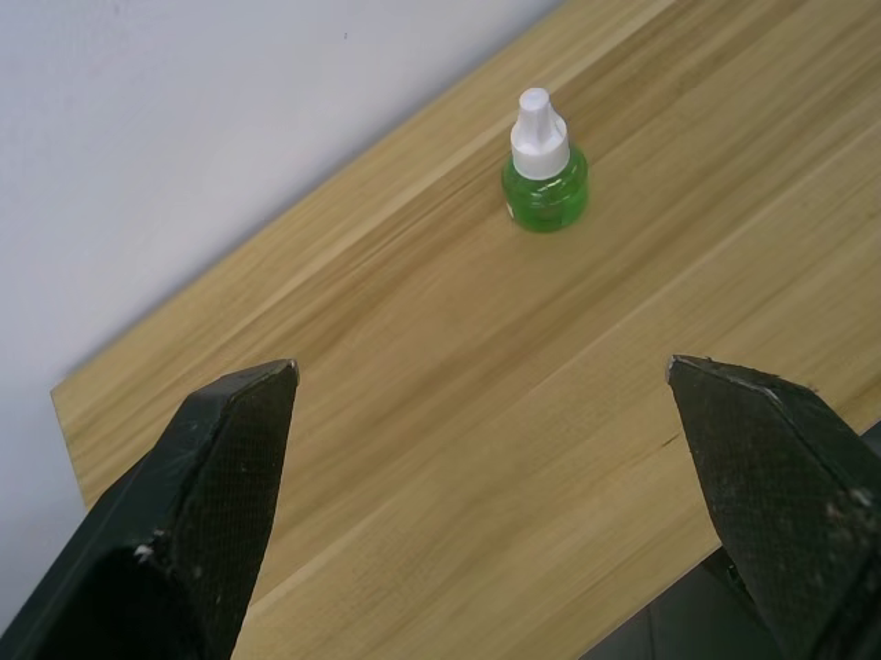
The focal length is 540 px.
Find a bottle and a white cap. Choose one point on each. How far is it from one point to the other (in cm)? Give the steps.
Bottle: at (545, 168), depth ≈ 24.4 cm
White cap: at (540, 136), depth ≈ 23.4 cm
Offset across the image ≈ 1.2 cm
Depth offset = 24.4 − 23.4 = 1.0 cm
Total distance = √(offset across the image² + depth offset²) = √(1.2² + 1.0²) = 1.6 cm
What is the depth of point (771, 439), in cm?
7.2
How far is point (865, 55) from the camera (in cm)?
27.9
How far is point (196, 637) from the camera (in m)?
0.062
